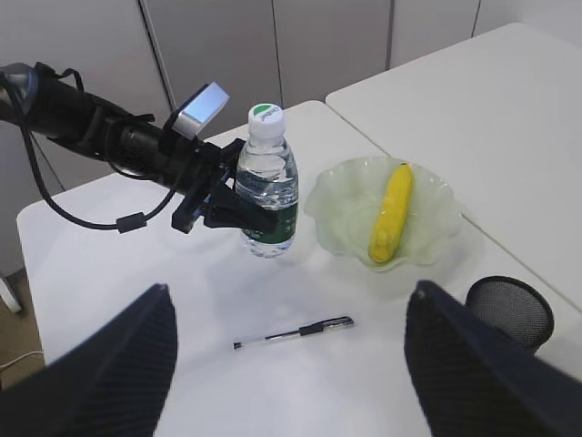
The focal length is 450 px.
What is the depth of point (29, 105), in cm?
42.4
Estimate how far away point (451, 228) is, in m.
0.627
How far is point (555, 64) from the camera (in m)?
0.980
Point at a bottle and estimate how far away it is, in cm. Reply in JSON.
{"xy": [267, 177], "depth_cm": 46.8}
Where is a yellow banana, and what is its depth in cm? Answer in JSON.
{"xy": [388, 227], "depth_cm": 63.2}
